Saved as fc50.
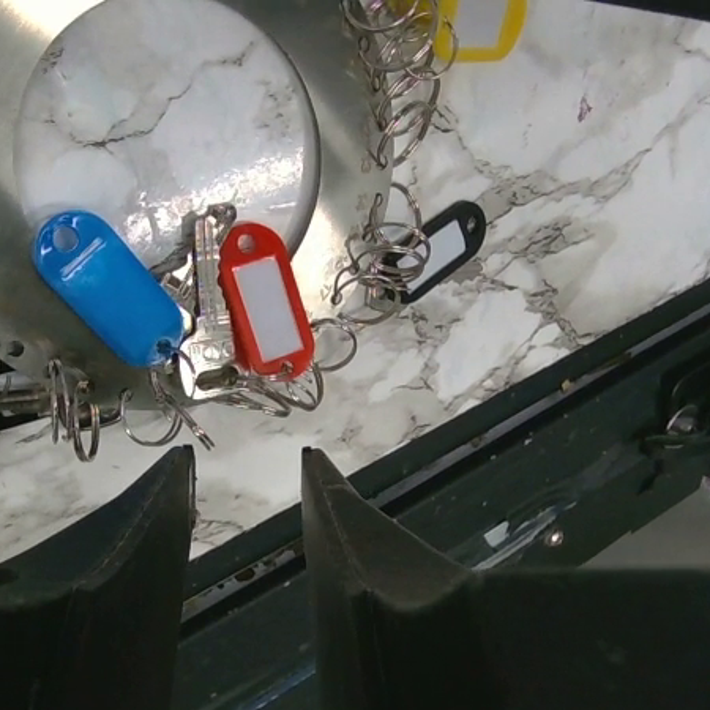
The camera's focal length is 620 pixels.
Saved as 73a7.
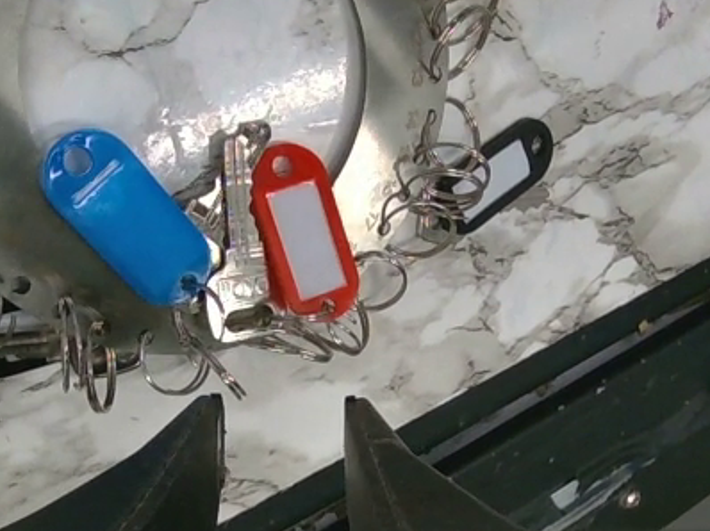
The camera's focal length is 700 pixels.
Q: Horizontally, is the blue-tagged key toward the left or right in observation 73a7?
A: left
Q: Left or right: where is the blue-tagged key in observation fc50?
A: left
